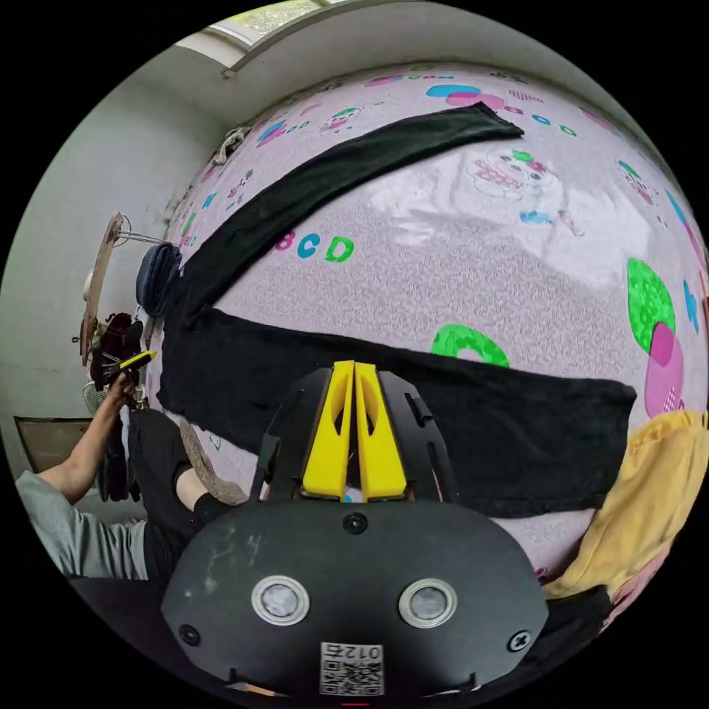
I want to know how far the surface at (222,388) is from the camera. 14.1 in
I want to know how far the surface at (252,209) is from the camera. 15.1 in
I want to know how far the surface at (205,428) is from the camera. 15.9 in
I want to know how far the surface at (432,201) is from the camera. 8.6 in
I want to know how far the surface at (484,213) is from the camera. 7.5 in
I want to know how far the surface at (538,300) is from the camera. 6.5 in
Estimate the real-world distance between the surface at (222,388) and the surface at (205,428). 5.8 in
